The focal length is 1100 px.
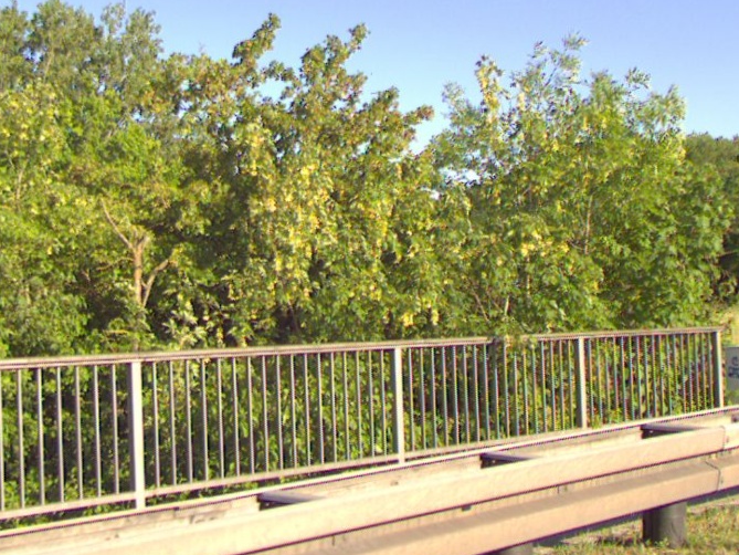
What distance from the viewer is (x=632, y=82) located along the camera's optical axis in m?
11.3

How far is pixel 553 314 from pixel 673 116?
9.14 ft

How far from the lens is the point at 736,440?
18.3 ft

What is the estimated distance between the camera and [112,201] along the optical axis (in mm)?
14895

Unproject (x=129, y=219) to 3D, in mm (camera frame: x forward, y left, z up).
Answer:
(14945, 3323, 784)

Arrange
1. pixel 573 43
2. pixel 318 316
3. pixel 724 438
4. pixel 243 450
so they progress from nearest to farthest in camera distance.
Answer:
pixel 724 438
pixel 243 450
pixel 318 316
pixel 573 43

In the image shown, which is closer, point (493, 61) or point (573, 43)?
point (493, 61)

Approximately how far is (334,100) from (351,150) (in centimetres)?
89

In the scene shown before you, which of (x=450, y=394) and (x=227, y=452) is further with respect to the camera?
(x=450, y=394)

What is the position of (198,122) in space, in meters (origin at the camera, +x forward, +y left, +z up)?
(14.88, 2.36, 2.04)

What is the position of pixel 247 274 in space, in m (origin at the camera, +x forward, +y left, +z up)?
(11.52, 1.29, 0.03)

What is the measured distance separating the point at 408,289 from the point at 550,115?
260 cm

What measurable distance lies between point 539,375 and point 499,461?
106 cm

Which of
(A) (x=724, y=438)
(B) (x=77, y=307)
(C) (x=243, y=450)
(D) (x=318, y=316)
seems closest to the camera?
(A) (x=724, y=438)

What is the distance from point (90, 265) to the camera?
14995 mm

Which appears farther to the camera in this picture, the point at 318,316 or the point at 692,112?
the point at 692,112

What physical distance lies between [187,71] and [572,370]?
6480 millimetres

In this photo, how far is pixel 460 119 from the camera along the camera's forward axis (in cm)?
1220

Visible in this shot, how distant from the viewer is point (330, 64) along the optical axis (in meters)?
15.9

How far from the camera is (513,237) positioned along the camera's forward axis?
400 inches

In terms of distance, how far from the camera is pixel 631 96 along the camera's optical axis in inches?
443

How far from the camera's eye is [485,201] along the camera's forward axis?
11.1 metres

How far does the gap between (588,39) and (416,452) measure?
15.7 ft
